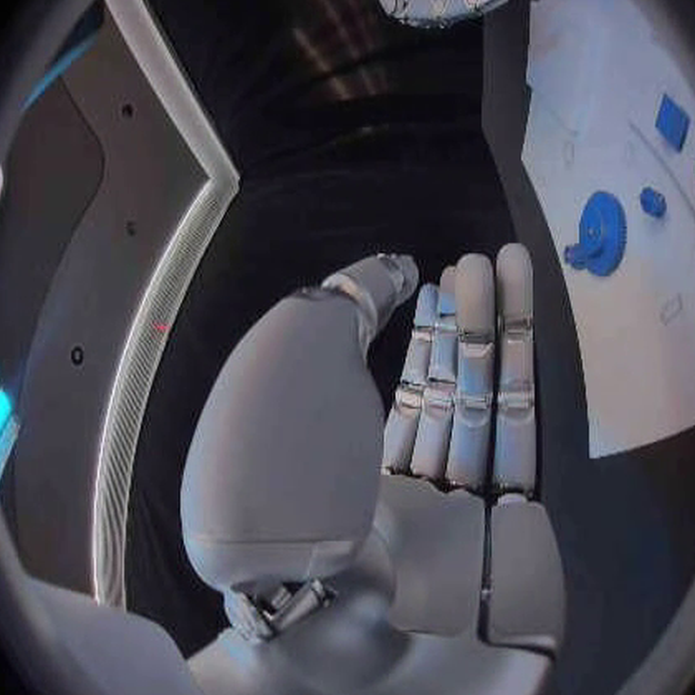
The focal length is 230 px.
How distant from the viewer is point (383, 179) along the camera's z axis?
87.0cm

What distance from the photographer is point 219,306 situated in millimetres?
1005

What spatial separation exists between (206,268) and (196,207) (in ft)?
1.285

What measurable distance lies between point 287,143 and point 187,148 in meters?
0.754

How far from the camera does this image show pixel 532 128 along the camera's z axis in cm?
20.0

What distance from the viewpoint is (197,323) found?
1036 millimetres

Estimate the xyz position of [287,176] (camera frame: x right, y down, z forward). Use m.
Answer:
(-0.386, -0.843, 1.203)

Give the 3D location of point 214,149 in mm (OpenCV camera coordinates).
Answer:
(-1036, -1186, 1275)

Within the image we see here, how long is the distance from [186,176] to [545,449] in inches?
77.32

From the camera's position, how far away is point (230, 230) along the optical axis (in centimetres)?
122.9

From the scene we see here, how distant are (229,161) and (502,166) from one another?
1.816 meters

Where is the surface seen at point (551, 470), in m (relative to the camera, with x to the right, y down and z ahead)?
(0.251, 0.126, 0.187)

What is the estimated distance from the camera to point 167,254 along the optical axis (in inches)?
42.11

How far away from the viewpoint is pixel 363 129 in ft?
3.401

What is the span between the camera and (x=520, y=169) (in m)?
0.278

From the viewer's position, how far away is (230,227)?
1.246 m
